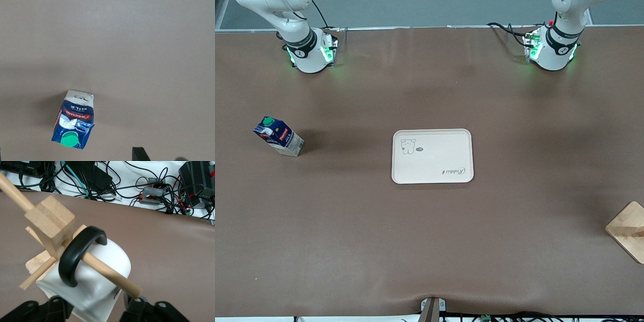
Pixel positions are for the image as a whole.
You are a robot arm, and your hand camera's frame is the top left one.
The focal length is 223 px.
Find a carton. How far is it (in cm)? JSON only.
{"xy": [74, 128], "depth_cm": 43.2}
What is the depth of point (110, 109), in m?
0.633
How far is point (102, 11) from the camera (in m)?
0.588
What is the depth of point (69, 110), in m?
0.475
